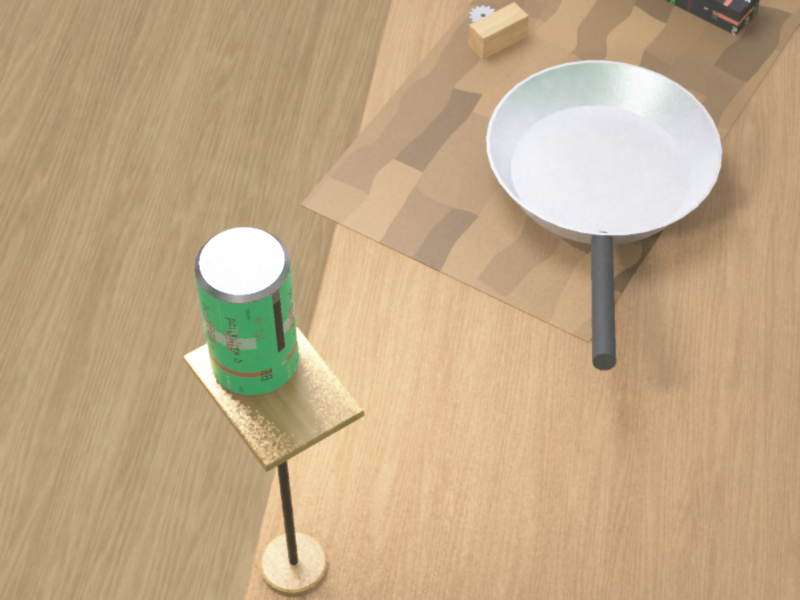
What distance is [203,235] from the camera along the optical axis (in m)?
2.838

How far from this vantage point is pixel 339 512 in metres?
1.467

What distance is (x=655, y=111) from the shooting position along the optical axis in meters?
1.738

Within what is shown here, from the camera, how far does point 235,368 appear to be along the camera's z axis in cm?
116.7

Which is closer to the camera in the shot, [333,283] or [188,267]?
[333,283]

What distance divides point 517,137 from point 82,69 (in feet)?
5.113

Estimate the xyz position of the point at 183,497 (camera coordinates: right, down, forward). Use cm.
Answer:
(-33.5, 30.6, 252.7)

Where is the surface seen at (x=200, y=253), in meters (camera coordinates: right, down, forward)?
(-0.137, -0.032, 1.123)

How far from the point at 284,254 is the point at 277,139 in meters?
1.874

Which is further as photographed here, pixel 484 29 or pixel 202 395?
pixel 202 395

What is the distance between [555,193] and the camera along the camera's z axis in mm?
1683

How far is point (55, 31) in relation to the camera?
123.66 inches

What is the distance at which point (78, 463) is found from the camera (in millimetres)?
2564

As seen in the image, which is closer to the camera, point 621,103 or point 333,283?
point 333,283

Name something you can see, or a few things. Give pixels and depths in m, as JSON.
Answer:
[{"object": "block", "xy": [498, 30], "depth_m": 1.785}]

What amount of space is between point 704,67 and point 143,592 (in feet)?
3.873

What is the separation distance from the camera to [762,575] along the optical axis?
1428 millimetres

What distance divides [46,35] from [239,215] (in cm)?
60.0
